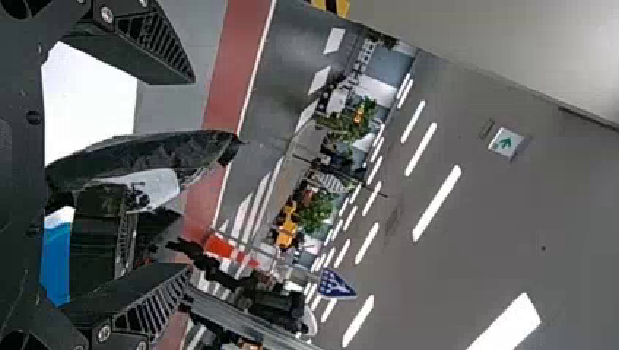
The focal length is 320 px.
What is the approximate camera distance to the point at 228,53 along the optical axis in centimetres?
265.9

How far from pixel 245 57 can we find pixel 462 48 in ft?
6.00

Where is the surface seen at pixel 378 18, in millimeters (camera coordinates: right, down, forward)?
(418, -949, 1918)

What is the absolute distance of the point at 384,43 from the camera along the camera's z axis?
8.20 metres

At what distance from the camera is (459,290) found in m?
2.97

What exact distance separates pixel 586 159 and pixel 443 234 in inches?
74.32

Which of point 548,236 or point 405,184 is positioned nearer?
point 548,236

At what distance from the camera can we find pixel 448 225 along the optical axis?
375.4cm

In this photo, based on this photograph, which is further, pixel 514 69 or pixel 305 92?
pixel 305 92

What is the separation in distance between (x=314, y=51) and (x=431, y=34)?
9.821 feet

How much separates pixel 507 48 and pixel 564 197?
3.743 ft

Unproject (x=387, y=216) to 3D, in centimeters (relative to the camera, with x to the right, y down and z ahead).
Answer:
(150.7, 84.3, 615.6)

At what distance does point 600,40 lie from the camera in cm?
173.0

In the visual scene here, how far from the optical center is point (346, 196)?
8543 millimetres

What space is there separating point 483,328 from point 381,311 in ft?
8.06

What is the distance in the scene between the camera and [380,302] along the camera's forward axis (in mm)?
4892

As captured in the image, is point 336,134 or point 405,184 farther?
point 336,134

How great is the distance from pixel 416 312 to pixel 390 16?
10.356ft

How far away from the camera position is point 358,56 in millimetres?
8407

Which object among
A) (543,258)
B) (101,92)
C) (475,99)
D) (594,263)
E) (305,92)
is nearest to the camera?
(101,92)

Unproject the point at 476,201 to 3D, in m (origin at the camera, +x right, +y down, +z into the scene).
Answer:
(1.759, 0.303, 3.325)

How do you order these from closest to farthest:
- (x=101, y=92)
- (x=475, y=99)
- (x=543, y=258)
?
1. (x=101, y=92)
2. (x=543, y=258)
3. (x=475, y=99)

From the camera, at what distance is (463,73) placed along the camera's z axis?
5522 mm
